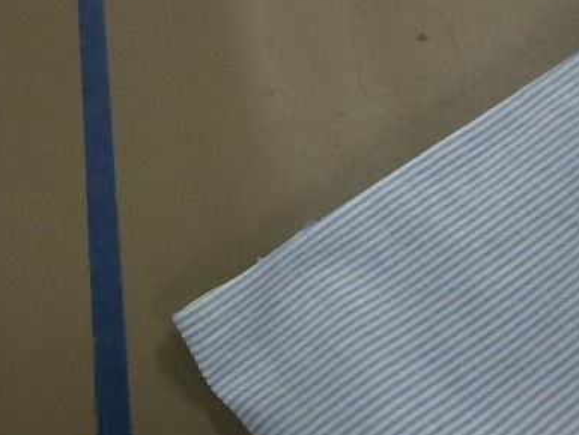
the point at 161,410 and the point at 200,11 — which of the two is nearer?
the point at 161,410

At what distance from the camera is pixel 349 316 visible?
20.6cm

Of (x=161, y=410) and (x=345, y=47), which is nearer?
(x=161, y=410)

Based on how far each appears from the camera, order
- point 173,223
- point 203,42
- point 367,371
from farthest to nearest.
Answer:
1. point 203,42
2. point 173,223
3. point 367,371

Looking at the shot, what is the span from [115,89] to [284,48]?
62 mm

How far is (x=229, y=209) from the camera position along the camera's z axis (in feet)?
0.748

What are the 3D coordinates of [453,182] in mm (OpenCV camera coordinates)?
(52, -11, 226)

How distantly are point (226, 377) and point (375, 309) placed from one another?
0.157 feet

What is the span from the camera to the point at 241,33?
0.253 meters

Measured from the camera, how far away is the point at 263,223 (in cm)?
22.7

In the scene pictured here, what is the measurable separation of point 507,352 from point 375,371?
1.56 inches

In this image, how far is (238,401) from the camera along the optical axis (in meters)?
0.201

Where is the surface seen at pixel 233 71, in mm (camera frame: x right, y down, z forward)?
(-20, -52, 247)

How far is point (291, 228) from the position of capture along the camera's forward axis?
227 millimetres

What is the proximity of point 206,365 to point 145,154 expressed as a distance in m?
0.075

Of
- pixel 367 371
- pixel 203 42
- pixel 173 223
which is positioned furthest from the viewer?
pixel 203 42

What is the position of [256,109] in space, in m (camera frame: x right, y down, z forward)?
(-0.011, -0.038, 0.242)

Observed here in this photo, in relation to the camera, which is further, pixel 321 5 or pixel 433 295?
pixel 321 5

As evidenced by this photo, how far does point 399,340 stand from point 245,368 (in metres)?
0.045

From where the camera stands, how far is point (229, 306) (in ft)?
0.682

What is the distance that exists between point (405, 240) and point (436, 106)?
0.182 feet

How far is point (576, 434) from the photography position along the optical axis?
7.88 inches

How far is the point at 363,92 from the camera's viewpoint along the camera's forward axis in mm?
246
